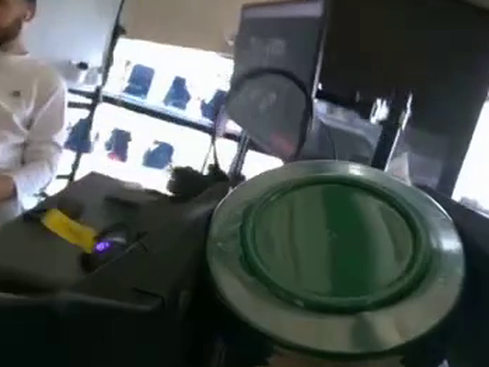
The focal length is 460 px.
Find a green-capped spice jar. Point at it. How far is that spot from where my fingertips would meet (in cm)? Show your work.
Where the fingertips would meet: pixel (322, 202), depth ≈ 10.9 cm
Green-capped spice jar: pixel (334, 251), depth ≈ 7.8 cm
Forward = object depth − fingertip depth = 7.8 − 10.9 = -3.1 cm
Right of the fingertips ≈ -0.1 cm
Down from the fingertips ≈ 0.3 cm
Straight-line distance = √(forward² + right² + down²) = √((-3.1)² + (-0.1)² + 0.3²) = 3.1 cm
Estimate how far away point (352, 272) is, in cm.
7.4
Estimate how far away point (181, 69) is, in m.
2.47
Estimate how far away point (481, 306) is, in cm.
7.2
